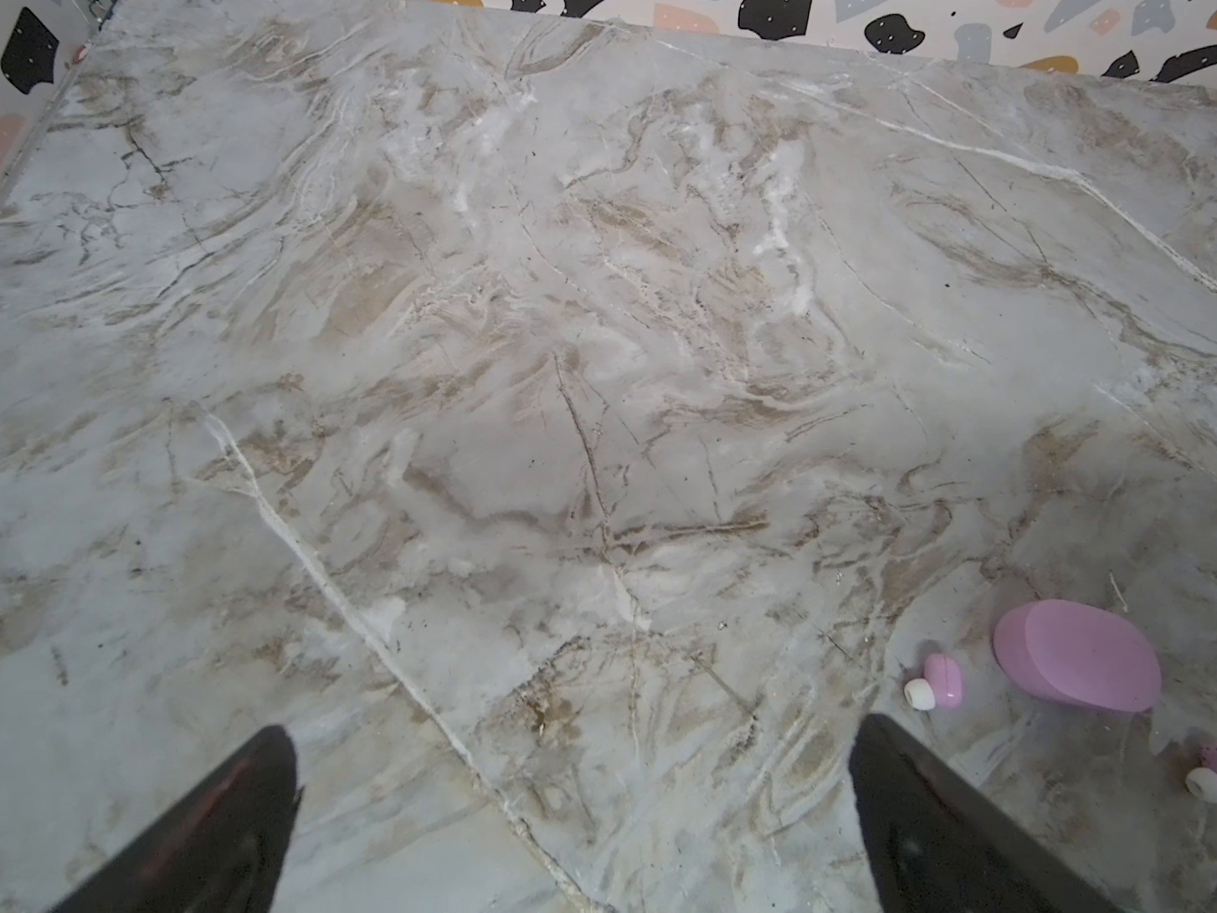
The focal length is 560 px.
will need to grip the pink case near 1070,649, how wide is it about 4.2cm
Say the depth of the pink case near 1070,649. about 24.2cm
